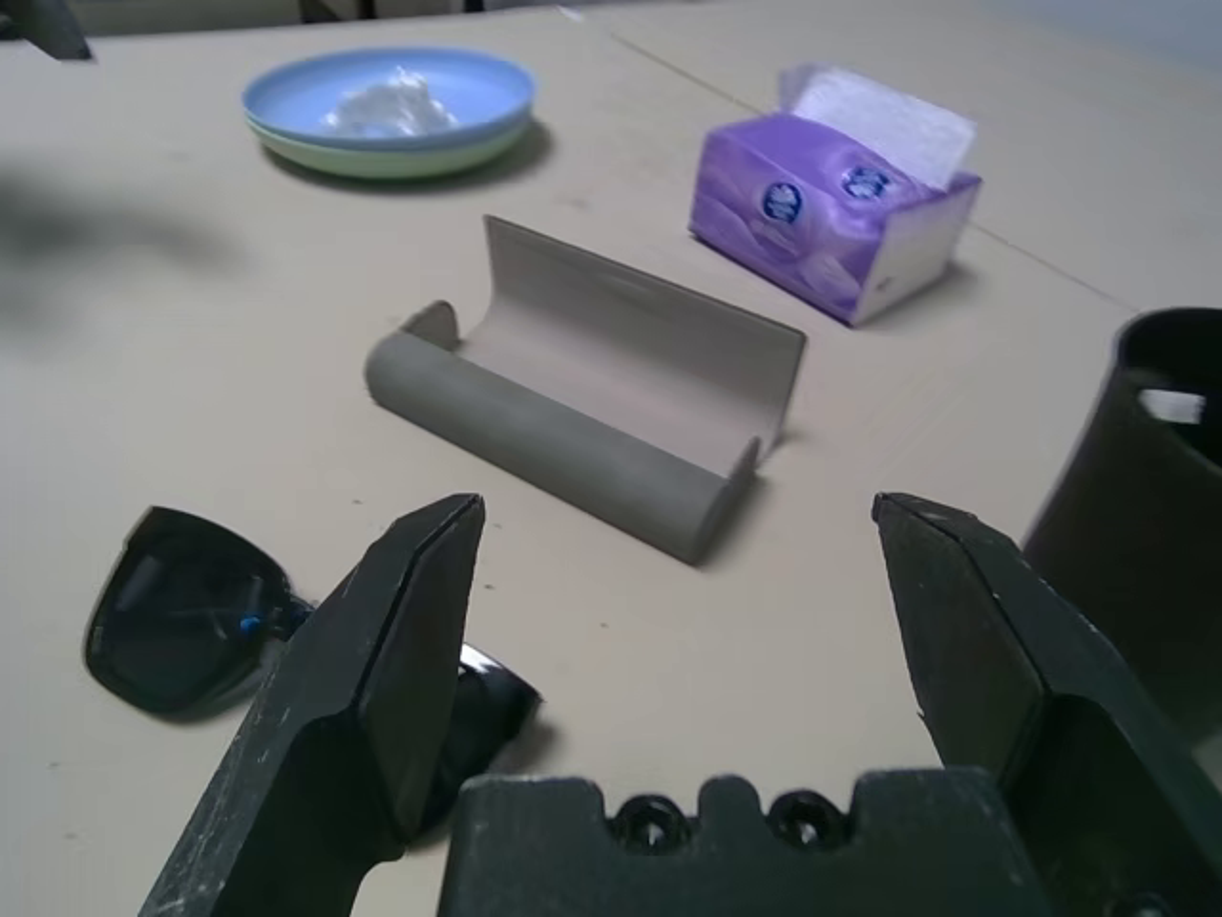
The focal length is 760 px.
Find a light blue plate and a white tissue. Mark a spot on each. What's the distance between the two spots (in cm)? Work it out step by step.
Light blue plate: pixel (485, 90), depth ≈ 54.6 cm
White tissue: pixel (923, 138), depth ≈ 35.9 cm
Difference in the image plane ≈ 26.5 cm
Depth difference = 54.6 − 35.9 = 18.7 cm
Total distance = √(difference in the image plane² + depth difference²) = √(26.5² + 18.7²) = 32.4 cm
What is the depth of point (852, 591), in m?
0.254
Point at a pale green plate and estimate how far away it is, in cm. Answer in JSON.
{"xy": [354, 163], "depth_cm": 43.7}
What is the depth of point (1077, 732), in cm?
7.5
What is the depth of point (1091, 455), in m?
0.176
